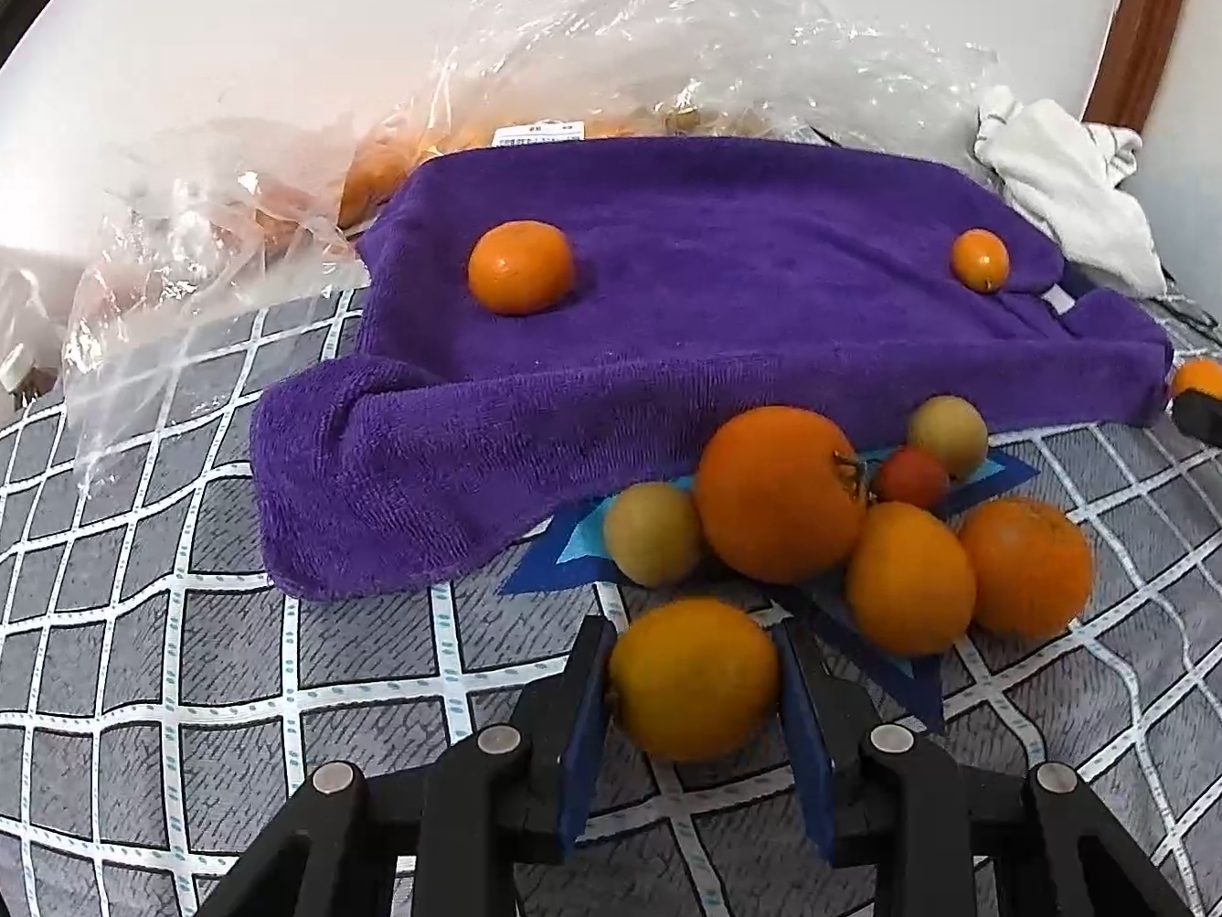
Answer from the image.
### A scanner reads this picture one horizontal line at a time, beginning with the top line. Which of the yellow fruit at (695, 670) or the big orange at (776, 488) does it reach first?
The big orange.

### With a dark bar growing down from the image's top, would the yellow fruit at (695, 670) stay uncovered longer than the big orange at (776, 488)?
Yes.

